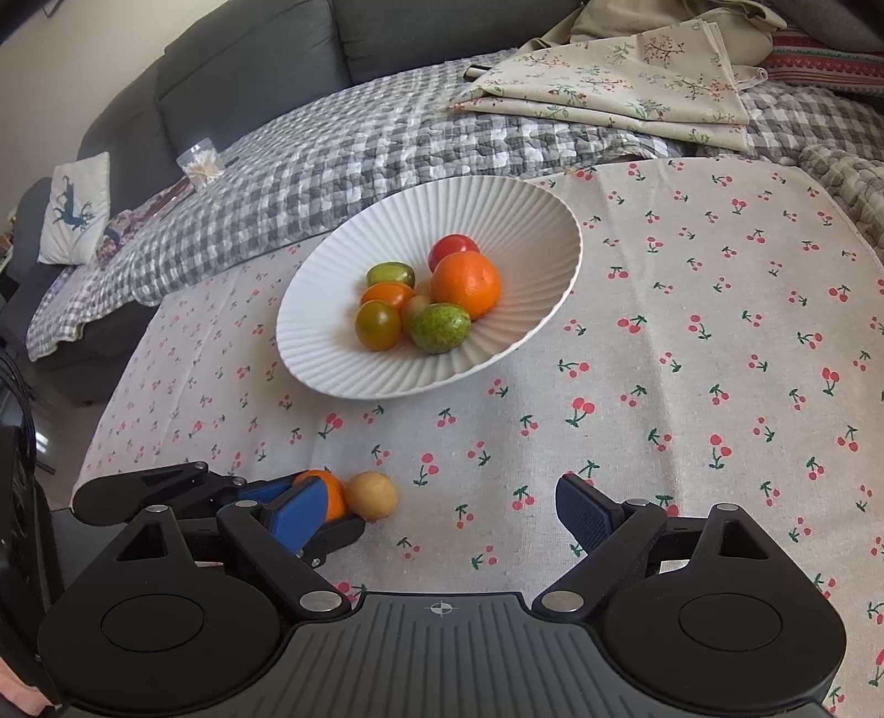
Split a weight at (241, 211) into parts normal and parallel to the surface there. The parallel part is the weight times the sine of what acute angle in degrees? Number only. 29
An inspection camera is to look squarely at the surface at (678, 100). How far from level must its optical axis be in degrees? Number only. 85
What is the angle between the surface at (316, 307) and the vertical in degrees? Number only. 61
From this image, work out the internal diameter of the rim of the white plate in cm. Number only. 19.7
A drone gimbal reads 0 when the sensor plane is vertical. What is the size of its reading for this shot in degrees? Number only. 47
